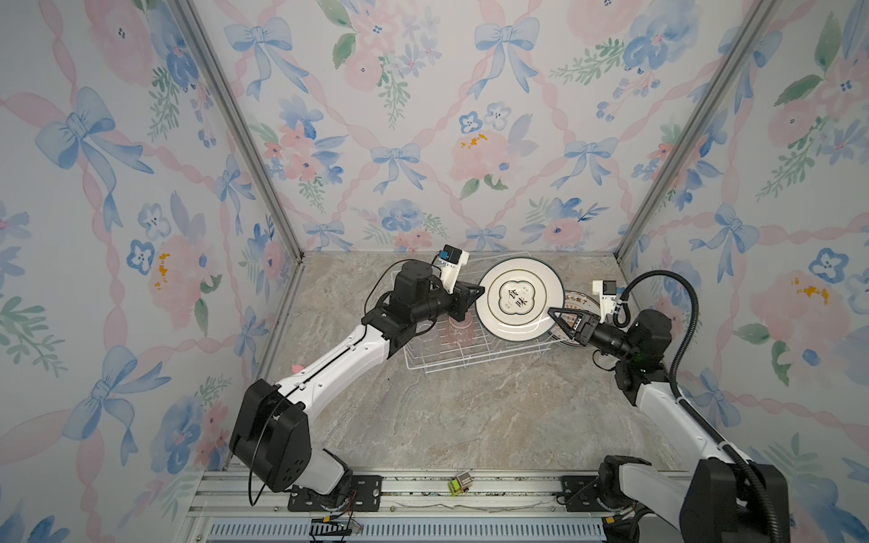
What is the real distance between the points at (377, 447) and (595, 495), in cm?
50.6
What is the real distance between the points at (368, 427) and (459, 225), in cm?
70.1
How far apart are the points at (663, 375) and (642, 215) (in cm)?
67.6
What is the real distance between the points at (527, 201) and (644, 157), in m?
0.344
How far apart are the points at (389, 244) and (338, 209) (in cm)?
21.1
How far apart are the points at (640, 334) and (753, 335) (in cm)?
33.4
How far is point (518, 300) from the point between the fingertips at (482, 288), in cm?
8.9
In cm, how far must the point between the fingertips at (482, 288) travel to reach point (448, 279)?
10.8
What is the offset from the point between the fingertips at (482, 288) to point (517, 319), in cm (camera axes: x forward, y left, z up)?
2.1, -8.2, -7.1
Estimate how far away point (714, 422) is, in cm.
84.1
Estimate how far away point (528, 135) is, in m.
0.934
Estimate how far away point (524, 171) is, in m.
1.019
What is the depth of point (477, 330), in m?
1.020
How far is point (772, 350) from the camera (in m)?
0.692
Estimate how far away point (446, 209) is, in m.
1.121
